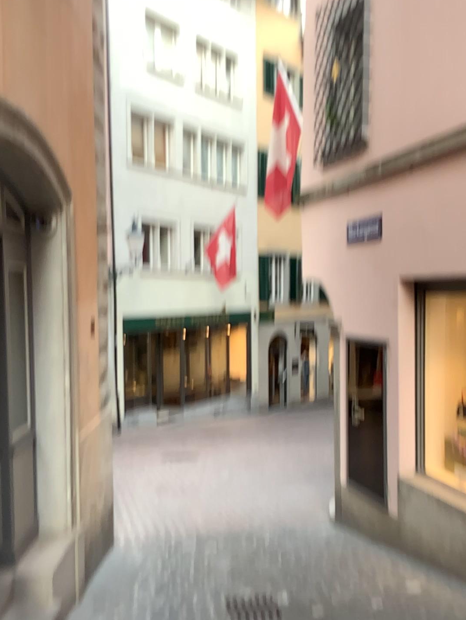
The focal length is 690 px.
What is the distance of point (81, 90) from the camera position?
5.04 metres

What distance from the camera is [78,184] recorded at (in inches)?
197

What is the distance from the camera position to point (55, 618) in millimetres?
4303

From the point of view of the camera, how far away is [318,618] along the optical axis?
4595 millimetres

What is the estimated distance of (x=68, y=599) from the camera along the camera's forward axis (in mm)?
4580

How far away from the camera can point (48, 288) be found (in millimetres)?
4994

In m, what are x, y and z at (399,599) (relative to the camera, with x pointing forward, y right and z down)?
(4.87, 1.20, 2.09)

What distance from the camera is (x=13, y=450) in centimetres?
439

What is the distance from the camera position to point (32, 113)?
4.14 meters

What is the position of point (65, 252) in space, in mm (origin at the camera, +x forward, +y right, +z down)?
(4946, -1189, -406)

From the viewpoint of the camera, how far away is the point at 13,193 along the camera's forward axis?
4417mm
